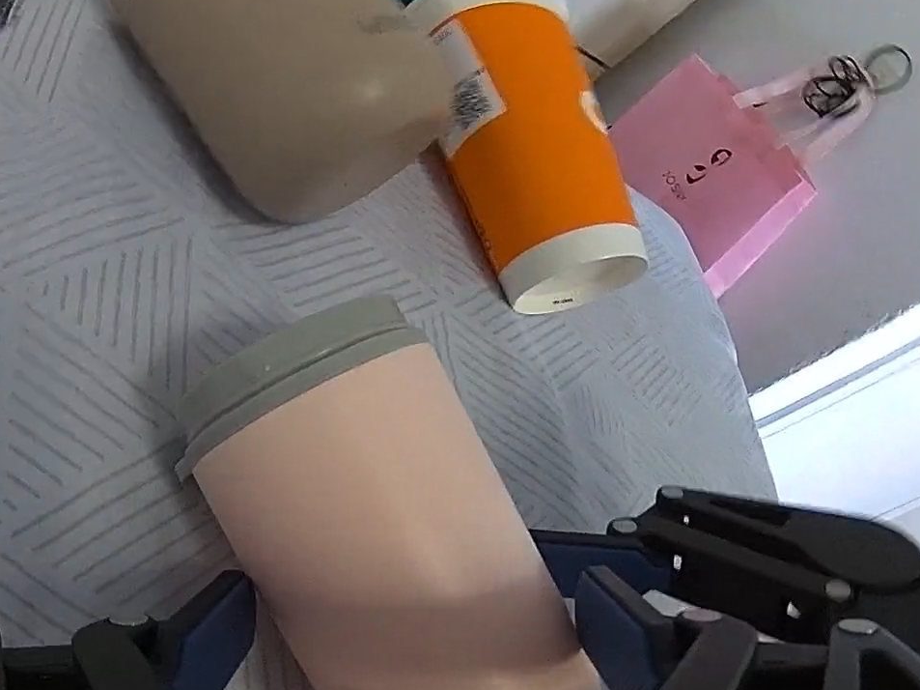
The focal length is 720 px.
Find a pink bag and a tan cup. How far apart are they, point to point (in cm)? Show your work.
Pink bag: pixel (702, 147), depth ~ 92.0 cm
Tan cup: pixel (348, 478), depth ~ 13.7 cm
Offset in the image plane ~ 58.5 cm
Depth offset = 92.0 - 13.7 = 78.3 cm
Total distance = sqrt(offset in the image plane**2 + depth offset**2) = sqrt(58.5**2 + 78.3**2) = 97.7 cm
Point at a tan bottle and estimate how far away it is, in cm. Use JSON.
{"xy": [294, 65], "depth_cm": 17.7}
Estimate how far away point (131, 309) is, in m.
0.179
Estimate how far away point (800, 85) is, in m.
0.830
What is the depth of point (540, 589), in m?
0.150
